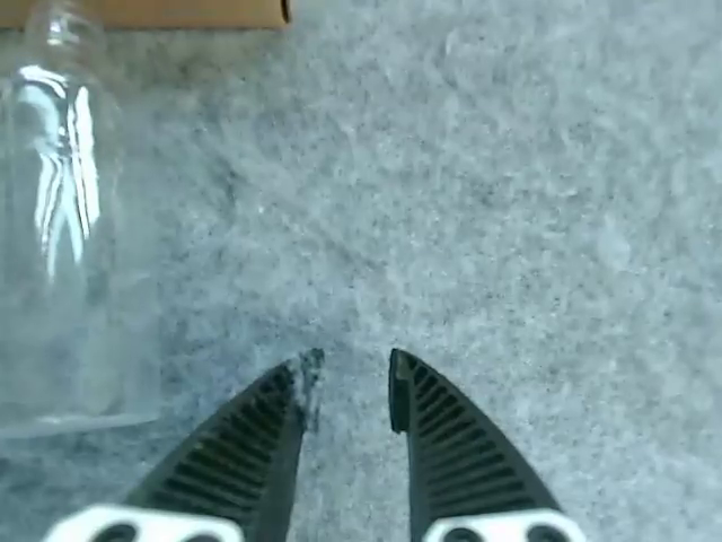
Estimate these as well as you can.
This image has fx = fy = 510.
Depth reading at the point at (430, 515) (cm)? Answer in a sentence.

Measured from the camera, the point at (430, 515) is 8.3 cm away.

What depth would a depth sensor at the camera report for the point at (449, 43) (cm)? Answer in a sentence.

The distance between the camera and the point at (449, 43) comes out to 17.0 cm.

I want to know how far the point at (43, 523) is from the camera. [cm] Answer in a sentence.

The camera sees the point at (43, 523) at a depth of 12.8 cm.

Depth check: which is nearer the camera, the point at (386, 503) or the point at (648, 52)? Answer in a sentence.

In the comparison between the point at (386, 503) and the point at (648, 52), the closer to the camera is the point at (386, 503).

